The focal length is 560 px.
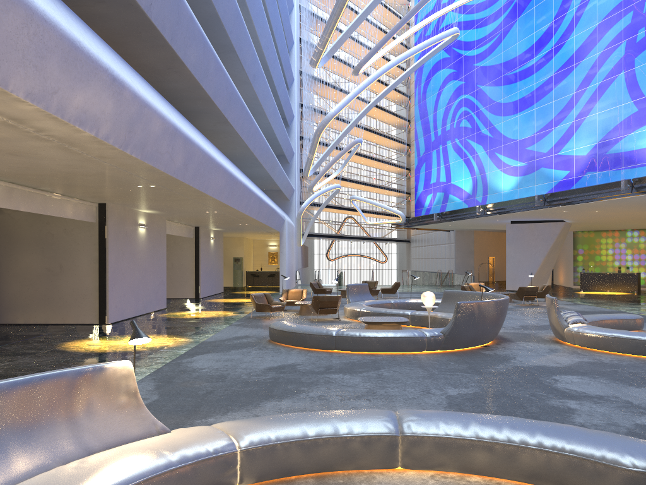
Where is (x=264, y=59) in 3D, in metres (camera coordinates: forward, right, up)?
(27.66, -2.89, 10.01)

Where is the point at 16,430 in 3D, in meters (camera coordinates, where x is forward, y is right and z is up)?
(3.72, -2.04, -1.12)

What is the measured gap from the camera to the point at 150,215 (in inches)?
765

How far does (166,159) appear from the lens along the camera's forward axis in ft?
33.8

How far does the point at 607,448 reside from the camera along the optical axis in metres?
4.10

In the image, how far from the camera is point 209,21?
17272 millimetres

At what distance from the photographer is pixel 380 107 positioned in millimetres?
54853

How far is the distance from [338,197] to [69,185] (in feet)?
123

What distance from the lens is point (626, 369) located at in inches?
361

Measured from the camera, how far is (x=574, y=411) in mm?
6607

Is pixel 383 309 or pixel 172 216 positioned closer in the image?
pixel 383 309

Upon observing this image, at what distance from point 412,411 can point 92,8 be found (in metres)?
10.1

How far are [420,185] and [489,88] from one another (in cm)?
991

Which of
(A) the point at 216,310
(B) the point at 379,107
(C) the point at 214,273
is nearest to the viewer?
(A) the point at 216,310

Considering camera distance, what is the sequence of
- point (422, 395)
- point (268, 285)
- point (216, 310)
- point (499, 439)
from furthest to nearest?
point (268, 285)
point (216, 310)
point (422, 395)
point (499, 439)

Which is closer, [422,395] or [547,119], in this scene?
[422,395]

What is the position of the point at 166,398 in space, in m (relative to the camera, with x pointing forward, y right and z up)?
(7.29, -2.04, -1.78)

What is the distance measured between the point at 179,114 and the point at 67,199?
4415 millimetres

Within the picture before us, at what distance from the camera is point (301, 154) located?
44.5 meters

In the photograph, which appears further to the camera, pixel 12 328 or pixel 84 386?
pixel 12 328

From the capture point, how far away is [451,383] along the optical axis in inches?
319

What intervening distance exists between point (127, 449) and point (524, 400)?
5075 millimetres

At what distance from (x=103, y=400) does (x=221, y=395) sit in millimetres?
3269
